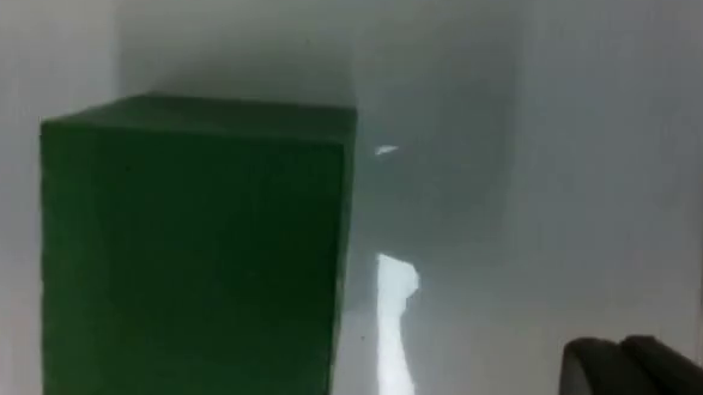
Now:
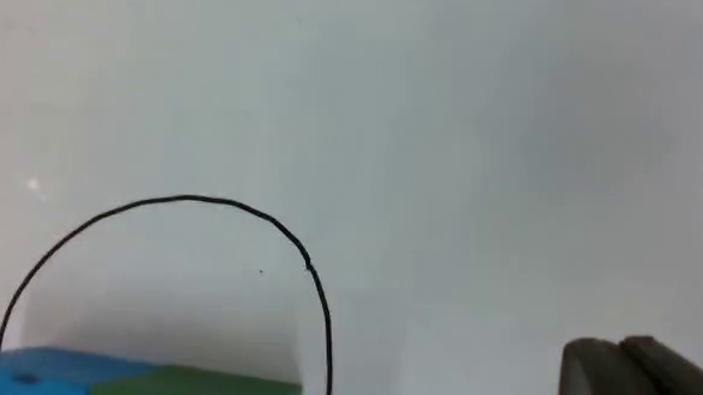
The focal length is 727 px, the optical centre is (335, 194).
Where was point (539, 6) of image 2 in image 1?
out of view
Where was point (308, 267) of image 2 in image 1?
out of view
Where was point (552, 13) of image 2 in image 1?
out of view
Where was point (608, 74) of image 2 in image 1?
out of view
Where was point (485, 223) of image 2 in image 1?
out of view
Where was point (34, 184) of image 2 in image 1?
out of view
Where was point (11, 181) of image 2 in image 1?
out of view
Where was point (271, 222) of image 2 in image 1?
out of view
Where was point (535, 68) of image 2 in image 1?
out of view
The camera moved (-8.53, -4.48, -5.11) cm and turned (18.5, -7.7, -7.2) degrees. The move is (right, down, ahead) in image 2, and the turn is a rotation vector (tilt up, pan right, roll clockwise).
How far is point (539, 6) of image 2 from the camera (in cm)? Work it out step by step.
Same point in image 1: out of view, so can't triangulate
Estimated depth ≈ 24.2 cm
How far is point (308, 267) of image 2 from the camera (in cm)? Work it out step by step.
Same point in image 1: out of view, so can't triangulate
Estimated depth ≈ 25.2 cm
